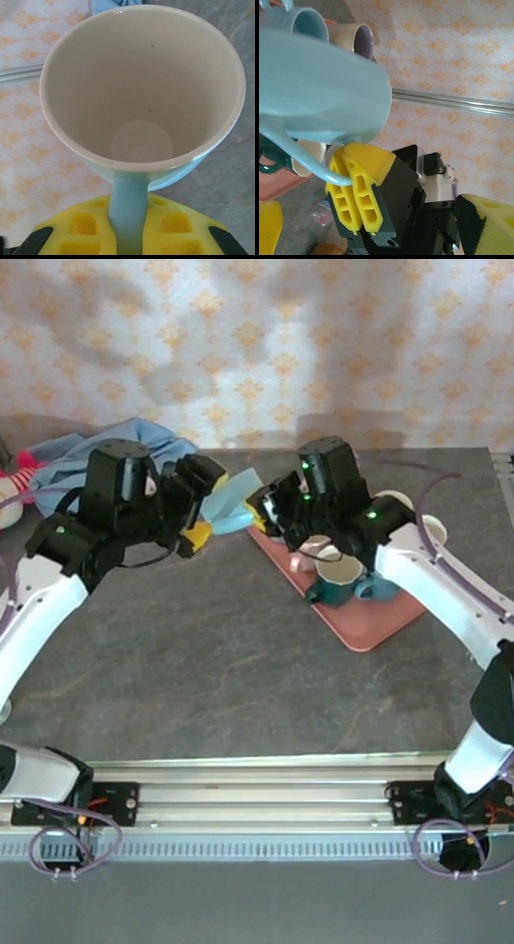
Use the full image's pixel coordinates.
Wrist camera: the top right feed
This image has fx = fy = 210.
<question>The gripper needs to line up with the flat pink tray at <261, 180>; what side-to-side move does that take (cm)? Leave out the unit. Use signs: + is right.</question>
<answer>-21</answer>
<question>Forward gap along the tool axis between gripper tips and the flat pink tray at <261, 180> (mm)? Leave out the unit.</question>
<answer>259</answer>
